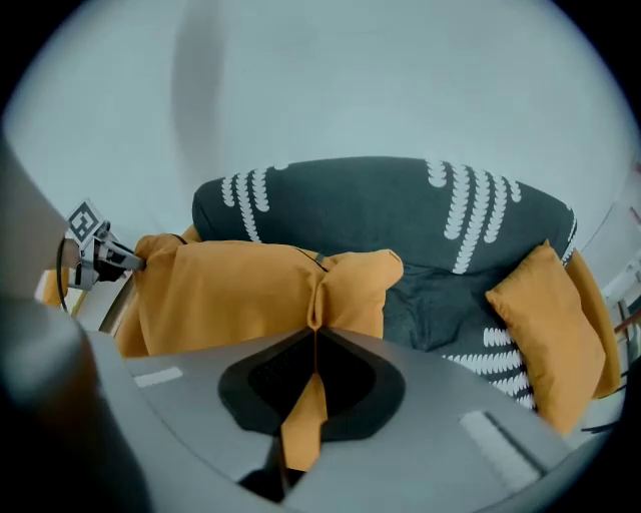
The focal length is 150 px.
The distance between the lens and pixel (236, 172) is 42.7 cm.
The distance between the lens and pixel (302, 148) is 34.1 cm.
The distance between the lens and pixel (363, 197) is 33.9 cm.
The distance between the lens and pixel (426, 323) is 30.9 cm.
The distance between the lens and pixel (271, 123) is 30.4 cm.
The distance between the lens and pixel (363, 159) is 31.4 cm.
